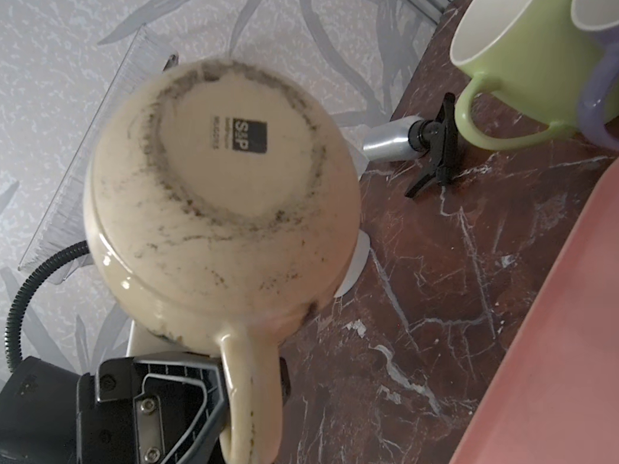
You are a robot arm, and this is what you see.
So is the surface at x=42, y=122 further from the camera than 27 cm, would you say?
Yes.
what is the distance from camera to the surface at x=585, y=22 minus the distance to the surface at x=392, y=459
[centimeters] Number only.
-8.5
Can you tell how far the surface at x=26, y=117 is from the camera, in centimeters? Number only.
60.6
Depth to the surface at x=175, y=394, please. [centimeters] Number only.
18.4
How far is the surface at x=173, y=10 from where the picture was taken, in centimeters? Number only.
64.7
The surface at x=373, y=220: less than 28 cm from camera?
No.
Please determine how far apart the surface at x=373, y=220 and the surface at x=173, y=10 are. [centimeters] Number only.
44.4
